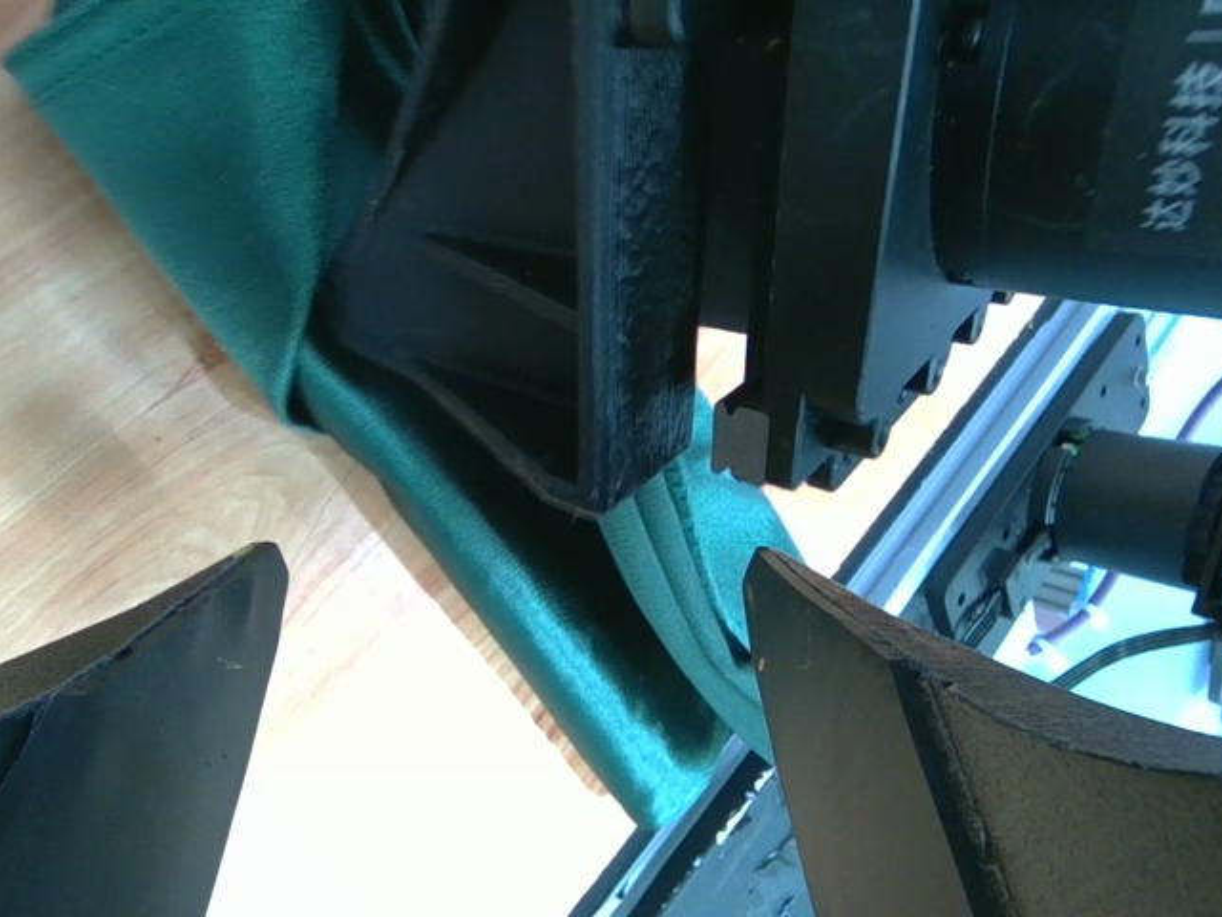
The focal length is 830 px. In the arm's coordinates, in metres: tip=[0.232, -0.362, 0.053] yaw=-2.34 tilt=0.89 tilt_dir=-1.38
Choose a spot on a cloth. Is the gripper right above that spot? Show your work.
Cloth: at (214, 100)
Going straight down, the gripper lands at: (431, 530)
Offset right in the image ≈ -0.042 m
Offset up in the image ≈ 0.079 m
Image right, in the arm's axes = (cos(yaw), sin(yaw)) = (cos(-2.34), sin(-2.34)) = (-0.696, -0.718)
Image up, in the arm's axes = (-sin(yaw), cos(yaw)) = (0.718, -0.696)
Move = offset right * image right + offset up * image up = -0.042 * (-0.696, -0.718) + 0.079 * (0.718, -0.696) = (0.086, -0.025) m
Target = tip + move = (0.232, -0.362) + (0.086, -0.025) = (0.318, -0.387) m
Length of the move = sqrt(0.086^2 + (-0.025)^2) = 0.090 m
Lined up (within 0.02 m)? 0.090 >= 0.02, so no
